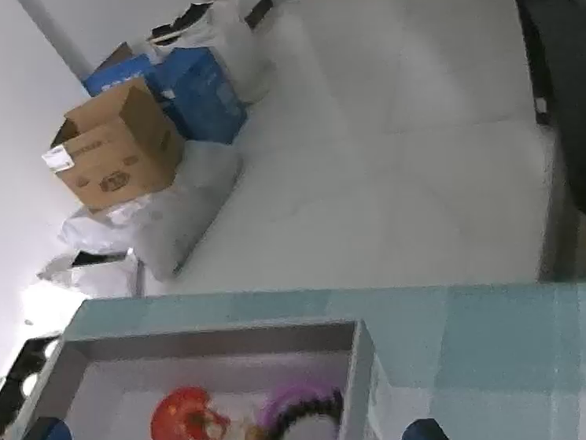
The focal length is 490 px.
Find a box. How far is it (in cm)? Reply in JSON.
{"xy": [114, 151], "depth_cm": 104.9}
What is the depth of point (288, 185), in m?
1.125
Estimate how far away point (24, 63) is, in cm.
108.2
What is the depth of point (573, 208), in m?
0.674
